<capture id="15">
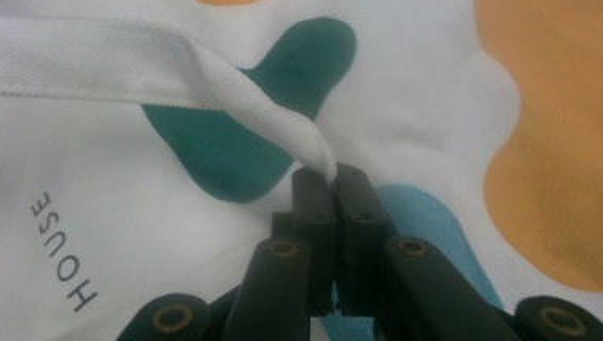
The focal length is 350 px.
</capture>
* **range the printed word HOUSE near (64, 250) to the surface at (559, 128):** 7 in
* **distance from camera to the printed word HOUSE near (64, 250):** 5 in
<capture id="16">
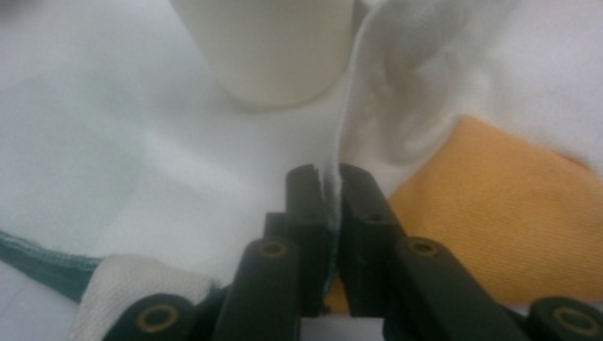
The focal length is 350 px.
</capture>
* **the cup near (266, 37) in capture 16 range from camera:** 4 in
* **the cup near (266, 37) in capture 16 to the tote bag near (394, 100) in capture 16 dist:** 2 in
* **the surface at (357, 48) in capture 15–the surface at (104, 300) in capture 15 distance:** 5 in
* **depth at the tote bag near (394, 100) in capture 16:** 5 in
